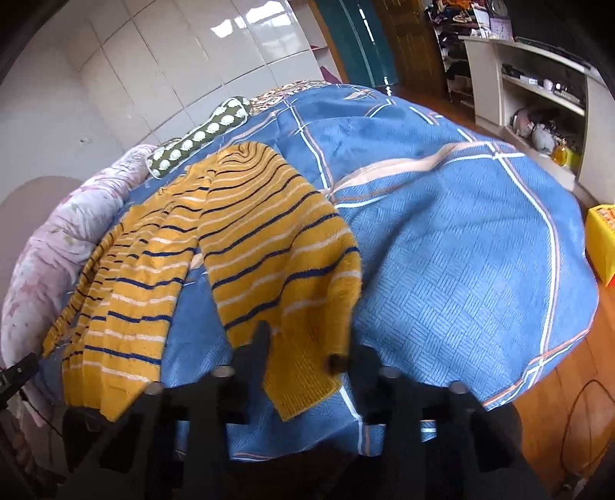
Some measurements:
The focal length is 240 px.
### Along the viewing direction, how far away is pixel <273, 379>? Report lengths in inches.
around 5.1 inches

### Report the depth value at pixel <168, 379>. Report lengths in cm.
around 15.7 centimetres

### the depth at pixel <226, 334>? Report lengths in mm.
around 156 millimetres

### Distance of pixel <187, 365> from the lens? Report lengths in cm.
around 15.9 centimetres

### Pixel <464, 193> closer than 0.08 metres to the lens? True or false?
false

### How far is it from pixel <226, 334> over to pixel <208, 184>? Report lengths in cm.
around 25.0 centimetres

